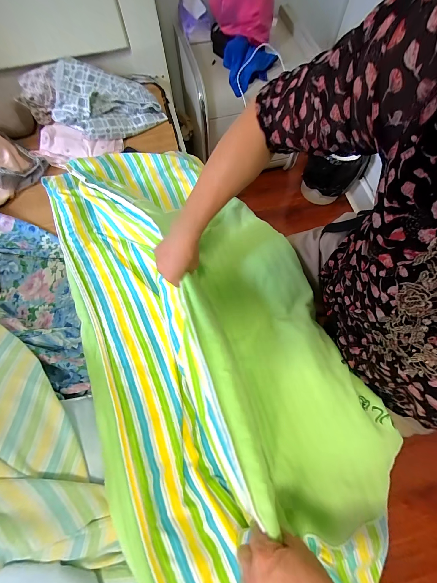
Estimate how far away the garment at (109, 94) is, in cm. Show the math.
Opposite edges: (53, 78), (167, 120)
Physical size: about 39.6 cm
Apparent size = sqrt((167 - 53)^2 + (120 - 78)^2) = 121 px
Focal length: about 240 px
Distance = focal length * physical size / apparent size = 240 * 39.6 / 121 = 78.5 cm
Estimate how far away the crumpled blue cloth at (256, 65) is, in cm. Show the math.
Opposite edges: (263, 46), (238, 98)
Physical size: about 20.5 cm
Apparent size = sqrt((263 - 238)^2 + (98 - 46)^2) = 58 px
Distance = focal length * physical size / apparent size = 240 * 20.5 / 58 = 84.8 cm
